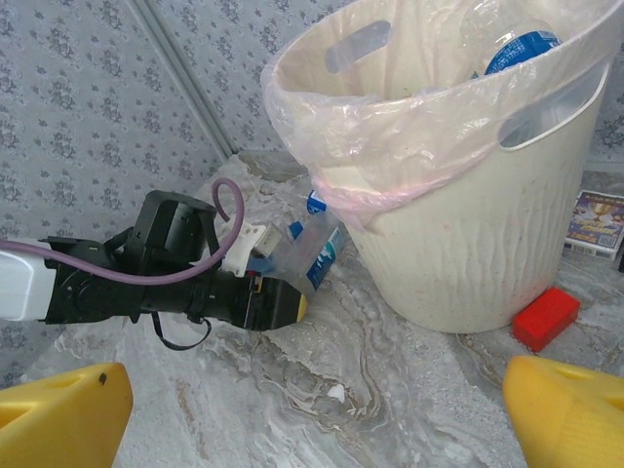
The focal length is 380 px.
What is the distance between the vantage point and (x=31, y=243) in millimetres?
324

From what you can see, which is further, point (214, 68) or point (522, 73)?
point (214, 68)

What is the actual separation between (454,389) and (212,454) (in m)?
0.275

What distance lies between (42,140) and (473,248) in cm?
71.2

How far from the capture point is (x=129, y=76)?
755 mm

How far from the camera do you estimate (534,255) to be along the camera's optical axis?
1.091 ft

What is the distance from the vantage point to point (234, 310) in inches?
17.10

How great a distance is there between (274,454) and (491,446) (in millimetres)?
215

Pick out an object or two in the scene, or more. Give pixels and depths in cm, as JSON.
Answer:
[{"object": "small red block", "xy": [546, 316], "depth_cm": 37.3}]

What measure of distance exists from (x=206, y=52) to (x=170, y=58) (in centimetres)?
9.2

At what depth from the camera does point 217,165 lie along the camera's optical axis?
3.179ft

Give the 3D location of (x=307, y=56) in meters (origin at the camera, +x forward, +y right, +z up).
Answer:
(0.381, -0.006, 0.180)

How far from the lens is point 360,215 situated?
1.020 ft

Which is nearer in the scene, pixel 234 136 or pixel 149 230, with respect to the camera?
pixel 149 230

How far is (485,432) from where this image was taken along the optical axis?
0.349 m

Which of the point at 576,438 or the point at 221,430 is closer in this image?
the point at 576,438

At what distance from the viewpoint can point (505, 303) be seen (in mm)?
375

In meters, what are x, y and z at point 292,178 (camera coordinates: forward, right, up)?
(0.759, -0.040, 0.110)
